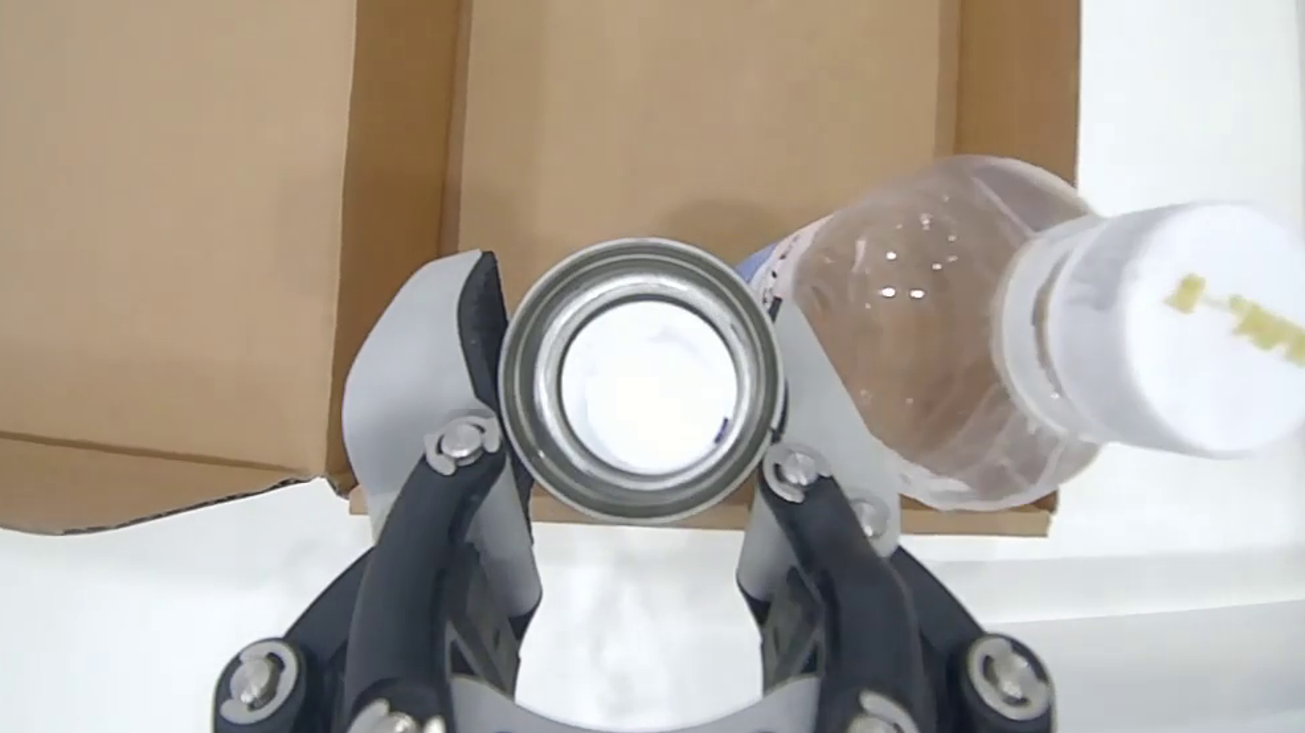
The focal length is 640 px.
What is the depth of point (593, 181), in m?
0.244
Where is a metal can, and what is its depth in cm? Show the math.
Pixel: (639, 359)
Endpoints: (642, 238), (642, 523)
Size in the image = 523 - 238 = 285 px
True size ≈ 4.6 cm
Distance from the camera = focal length * true size / size in the image = 640 * 4.6 / 285 = 10.3 cm
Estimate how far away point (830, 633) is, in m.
0.073
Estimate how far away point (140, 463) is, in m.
0.172
